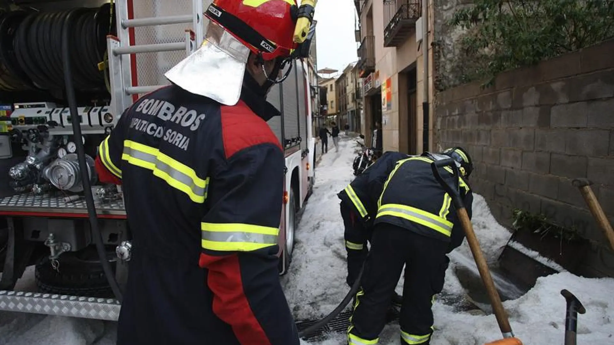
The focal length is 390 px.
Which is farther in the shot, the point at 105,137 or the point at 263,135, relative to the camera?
the point at 105,137

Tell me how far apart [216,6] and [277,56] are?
0.27 m

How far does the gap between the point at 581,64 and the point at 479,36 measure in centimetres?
359

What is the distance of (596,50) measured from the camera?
347cm

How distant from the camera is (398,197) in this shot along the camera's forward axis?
260 centimetres

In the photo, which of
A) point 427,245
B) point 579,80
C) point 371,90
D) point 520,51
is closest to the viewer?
point 427,245

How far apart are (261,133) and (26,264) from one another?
110 inches

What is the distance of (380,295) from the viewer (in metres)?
2.69

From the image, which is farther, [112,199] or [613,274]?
[613,274]

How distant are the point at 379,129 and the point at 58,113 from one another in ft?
44.0

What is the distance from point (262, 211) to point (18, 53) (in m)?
3.08

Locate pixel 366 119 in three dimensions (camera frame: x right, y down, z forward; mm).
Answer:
(3456, -3085, 22812)

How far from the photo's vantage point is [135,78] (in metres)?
2.69

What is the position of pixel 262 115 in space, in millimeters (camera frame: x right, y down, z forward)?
(-163, -209, 1439)

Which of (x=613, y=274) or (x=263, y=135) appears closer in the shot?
(x=263, y=135)

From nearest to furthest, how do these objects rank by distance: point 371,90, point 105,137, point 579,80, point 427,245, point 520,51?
point 427,245
point 105,137
point 579,80
point 520,51
point 371,90

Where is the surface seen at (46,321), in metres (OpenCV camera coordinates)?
(-1.99, 1.14, 3.01)

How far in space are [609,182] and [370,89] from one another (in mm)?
17201

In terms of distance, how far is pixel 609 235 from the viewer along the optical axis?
2156mm

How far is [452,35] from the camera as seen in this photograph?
7891 mm

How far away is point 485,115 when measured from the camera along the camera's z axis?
5594mm

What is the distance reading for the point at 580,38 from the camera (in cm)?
418

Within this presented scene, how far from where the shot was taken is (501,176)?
5.20m
